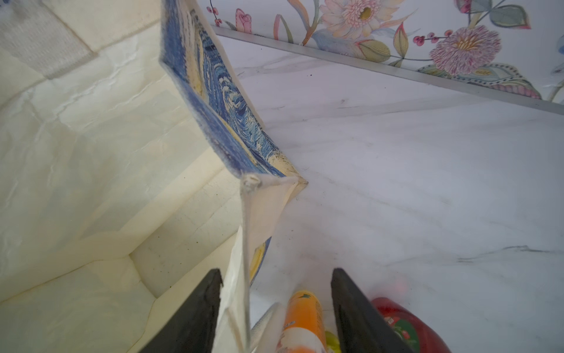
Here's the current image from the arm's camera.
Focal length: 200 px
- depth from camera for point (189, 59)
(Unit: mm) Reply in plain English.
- Estimated at 120 millimetres.
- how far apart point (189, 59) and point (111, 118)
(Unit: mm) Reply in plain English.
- Close to 127 millimetres.
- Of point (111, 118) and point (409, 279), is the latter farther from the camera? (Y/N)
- Y
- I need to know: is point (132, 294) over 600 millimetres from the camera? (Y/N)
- N
